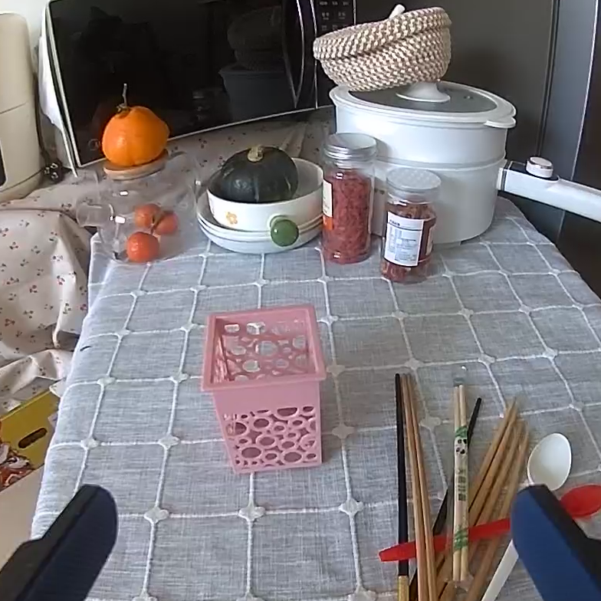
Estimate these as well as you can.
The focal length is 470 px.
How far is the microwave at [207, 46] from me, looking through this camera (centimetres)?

That's 52.5 cm.

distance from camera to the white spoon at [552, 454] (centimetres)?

The depth is 32.8 cm.

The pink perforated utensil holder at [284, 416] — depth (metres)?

Somewhere near 0.307 m.

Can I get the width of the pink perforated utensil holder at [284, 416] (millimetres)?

Approximately 68 mm.

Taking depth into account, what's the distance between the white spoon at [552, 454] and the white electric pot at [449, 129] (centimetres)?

They're about 34.3 cm apart.

